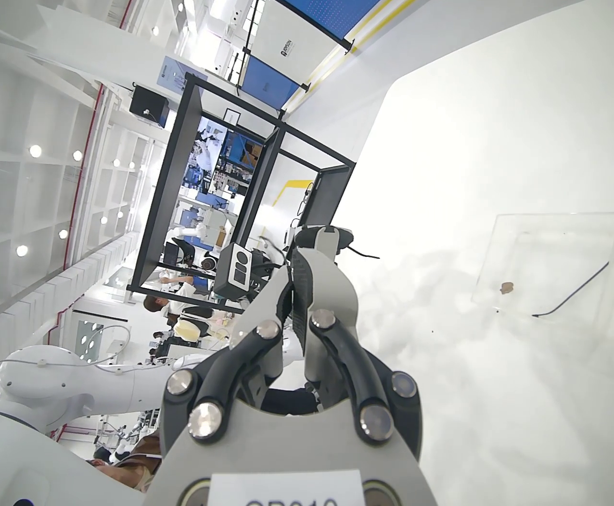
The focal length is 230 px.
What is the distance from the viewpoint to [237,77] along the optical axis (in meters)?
4.280

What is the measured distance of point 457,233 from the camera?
12.33 inches

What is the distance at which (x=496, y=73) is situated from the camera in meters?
0.324

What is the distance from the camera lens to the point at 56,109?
2.982m

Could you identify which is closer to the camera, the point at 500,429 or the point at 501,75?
the point at 500,429

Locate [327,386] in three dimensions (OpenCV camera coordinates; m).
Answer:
(0.007, 0.047, 0.081)

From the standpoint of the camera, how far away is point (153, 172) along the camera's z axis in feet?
16.488

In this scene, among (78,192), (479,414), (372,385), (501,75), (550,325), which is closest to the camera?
(372,385)

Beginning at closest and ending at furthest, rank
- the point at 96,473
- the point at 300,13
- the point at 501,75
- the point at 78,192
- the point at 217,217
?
the point at 96,473 < the point at 501,75 < the point at 300,13 < the point at 217,217 < the point at 78,192

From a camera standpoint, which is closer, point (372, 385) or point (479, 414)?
point (372, 385)

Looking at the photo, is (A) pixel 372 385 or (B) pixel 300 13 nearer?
(A) pixel 372 385

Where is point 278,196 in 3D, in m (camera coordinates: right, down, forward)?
(-0.437, -0.796, 3.419)

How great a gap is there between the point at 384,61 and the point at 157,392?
2666 mm

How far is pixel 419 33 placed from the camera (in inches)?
64.40

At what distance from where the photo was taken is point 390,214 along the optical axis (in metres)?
0.437

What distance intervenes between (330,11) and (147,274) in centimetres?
326.5

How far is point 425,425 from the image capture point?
271 mm

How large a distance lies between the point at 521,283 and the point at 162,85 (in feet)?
16.370

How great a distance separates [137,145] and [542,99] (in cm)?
630.9

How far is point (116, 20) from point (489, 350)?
18.495ft

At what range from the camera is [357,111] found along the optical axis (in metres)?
2.112

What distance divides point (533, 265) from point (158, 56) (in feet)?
16.627

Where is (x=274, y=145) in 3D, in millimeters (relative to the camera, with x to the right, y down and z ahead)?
(-132, -416, 911)
